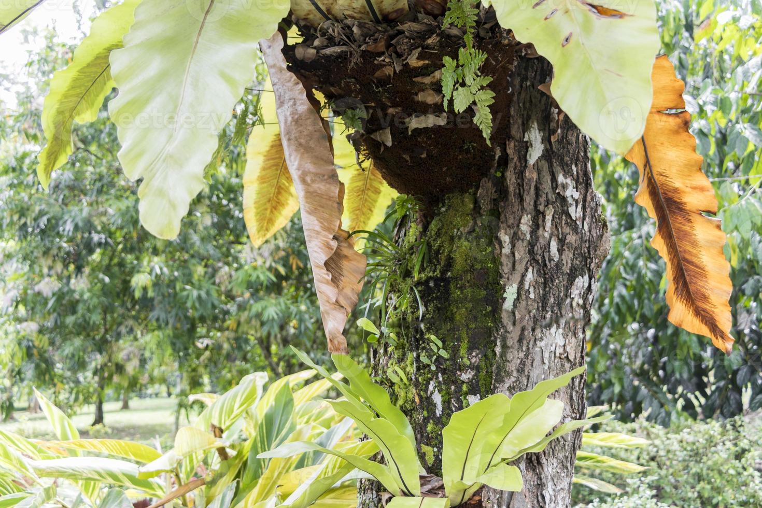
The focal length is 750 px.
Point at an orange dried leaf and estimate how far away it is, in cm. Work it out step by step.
Position in the image: (317, 197)
Edge pixels: (276, 32), (344, 353)
Span in pixels = √((344 - 276)² + (353 - 32)²) = 328 px
True span ≈ 53.1 cm
Distance from the camera = focal length · true span / span in pixels = 750 · 53.1 / 328 = 121.4 cm
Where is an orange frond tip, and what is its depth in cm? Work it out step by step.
Position in the image: (682, 214)
Edge pixels: (658, 58), (719, 349)
Span in pixels = √((719 - 658)² + (349 - 58)²) = 297 px
True span ≈ 51.7 cm
Distance from the camera = focal length · true span / span in pixels = 750 · 51.7 / 297 = 130.6 cm
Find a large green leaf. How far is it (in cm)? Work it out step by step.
Position in the image: (349, 457)
Edge pixels: (262, 453), (396, 480)
Span in pixels = √((396 - 262)² + (480 - 453)²) = 137 px
True span ≈ 22.5 cm
Distance from the camera = focal length · true span / span in pixels = 750 · 22.5 / 137 = 123.2 cm
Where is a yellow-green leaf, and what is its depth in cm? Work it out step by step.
Position in the image: (267, 178)
Edge pixels: (266, 85), (266, 239)
Span in pixels = 239 - 85 = 154 px
True span ≈ 34.0 cm
Distance from the camera = focal length · true span / span in pixels = 750 · 34.0 / 154 = 165.6 cm
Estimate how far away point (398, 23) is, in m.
1.167
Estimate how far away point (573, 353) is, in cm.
132.4
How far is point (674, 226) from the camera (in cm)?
132.1
